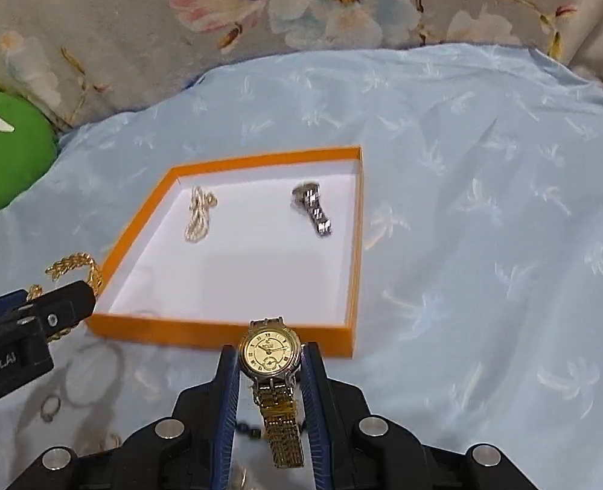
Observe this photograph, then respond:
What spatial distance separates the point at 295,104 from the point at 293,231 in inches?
9.19

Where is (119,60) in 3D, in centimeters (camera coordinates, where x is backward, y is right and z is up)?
(-53.4, -30.5, 32.5)

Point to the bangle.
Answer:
[75,264]

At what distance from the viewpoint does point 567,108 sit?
1.311 feet

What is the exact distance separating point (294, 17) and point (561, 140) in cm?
40.5

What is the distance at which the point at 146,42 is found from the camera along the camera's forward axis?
20.36 inches

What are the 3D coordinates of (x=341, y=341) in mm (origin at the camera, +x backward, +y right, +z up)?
(-209, 23, -55)

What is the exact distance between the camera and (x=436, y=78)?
1.446 feet

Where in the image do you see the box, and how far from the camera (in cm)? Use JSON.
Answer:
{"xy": [220, 330], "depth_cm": 22.1}

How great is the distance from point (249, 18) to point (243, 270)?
0.416m

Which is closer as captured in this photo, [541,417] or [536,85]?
[541,417]

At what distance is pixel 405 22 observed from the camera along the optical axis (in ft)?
1.575

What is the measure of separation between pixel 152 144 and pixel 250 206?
0.249m

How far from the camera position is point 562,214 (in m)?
0.276

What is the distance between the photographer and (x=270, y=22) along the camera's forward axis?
0.498 meters

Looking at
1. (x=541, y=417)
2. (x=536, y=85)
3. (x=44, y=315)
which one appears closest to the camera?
(x=44, y=315)

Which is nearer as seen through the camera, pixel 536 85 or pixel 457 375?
pixel 457 375

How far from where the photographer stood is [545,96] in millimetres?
422

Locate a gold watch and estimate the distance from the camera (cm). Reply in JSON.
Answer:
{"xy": [269, 352], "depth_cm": 11.5}

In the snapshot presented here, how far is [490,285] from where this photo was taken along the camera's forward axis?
0.783 ft
